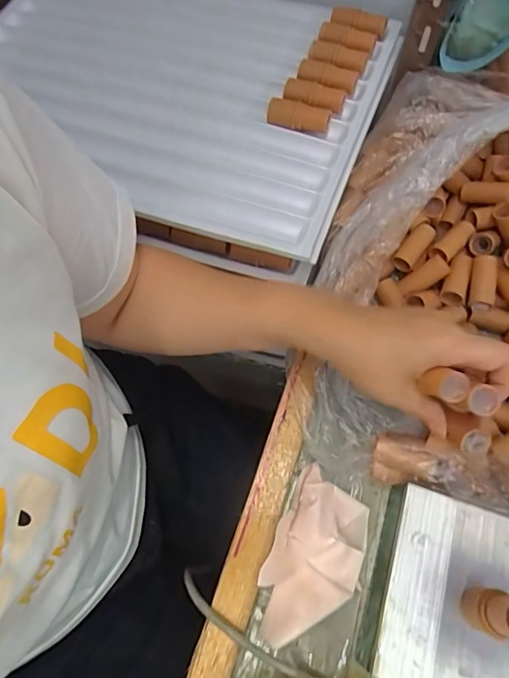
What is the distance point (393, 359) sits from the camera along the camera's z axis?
1.049ft

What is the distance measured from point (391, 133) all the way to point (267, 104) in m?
0.121

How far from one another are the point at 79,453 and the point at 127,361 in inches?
10.18

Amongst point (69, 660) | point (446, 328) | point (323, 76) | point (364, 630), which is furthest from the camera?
point (323, 76)

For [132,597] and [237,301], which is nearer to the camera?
[237,301]

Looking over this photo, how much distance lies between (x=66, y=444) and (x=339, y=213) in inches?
12.51

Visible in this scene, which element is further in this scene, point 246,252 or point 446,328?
point 246,252

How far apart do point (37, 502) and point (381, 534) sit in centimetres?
26.1

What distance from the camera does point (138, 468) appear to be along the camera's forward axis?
0.436 m

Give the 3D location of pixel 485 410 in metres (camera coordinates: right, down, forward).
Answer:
(0.148, 0.045, 0.307)

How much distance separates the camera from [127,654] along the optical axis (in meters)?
0.399

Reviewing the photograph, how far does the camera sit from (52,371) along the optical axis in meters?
0.246

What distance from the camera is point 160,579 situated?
1.398 feet

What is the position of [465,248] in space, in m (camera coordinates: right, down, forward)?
(0.201, -0.087, 0.450)

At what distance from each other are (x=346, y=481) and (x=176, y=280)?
0.216m

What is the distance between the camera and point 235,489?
459mm

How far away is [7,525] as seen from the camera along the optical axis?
237mm

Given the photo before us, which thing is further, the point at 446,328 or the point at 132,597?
the point at 132,597

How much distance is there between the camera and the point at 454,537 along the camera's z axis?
1.104 feet

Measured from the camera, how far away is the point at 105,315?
1.279 ft

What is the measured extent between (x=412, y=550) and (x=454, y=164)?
1.061ft

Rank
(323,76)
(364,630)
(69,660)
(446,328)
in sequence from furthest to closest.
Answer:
1. (323,76)
2. (69,660)
3. (364,630)
4. (446,328)

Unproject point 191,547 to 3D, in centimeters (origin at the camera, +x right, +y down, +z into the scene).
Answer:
(-5.8, 19.2, 43.9)
